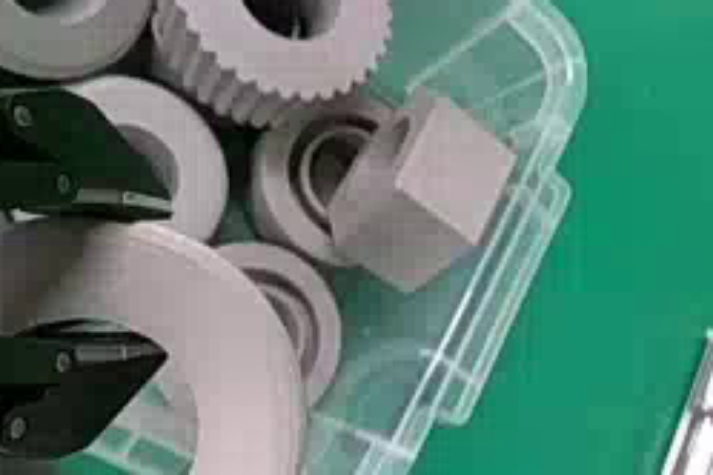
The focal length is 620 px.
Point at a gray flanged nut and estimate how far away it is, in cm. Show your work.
Position in the image: (416, 198)
Edge pixels: (364, 267), (477, 126)
Span in the image = √((477 − 364)² + (267 − 126)²) = 181 px
Actual span ≈ 8.5 cm
Depth = focal length × actual span / span in the image = 620 × 8.5 / 181 = 29.1 cm
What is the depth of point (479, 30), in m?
0.34
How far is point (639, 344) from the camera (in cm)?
52.3
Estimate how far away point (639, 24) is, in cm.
54.6
